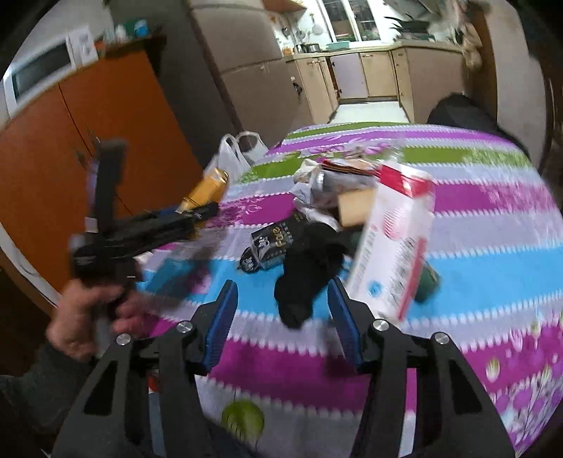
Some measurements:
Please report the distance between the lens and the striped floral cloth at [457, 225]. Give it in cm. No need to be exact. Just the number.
18
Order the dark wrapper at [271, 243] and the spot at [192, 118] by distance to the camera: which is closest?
dark wrapper at [271, 243]
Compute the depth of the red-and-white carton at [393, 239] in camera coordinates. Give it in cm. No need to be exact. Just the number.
14
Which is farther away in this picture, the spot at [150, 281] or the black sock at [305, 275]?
spot at [150, 281]
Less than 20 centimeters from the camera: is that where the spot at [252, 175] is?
no
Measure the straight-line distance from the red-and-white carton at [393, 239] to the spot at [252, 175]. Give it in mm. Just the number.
308
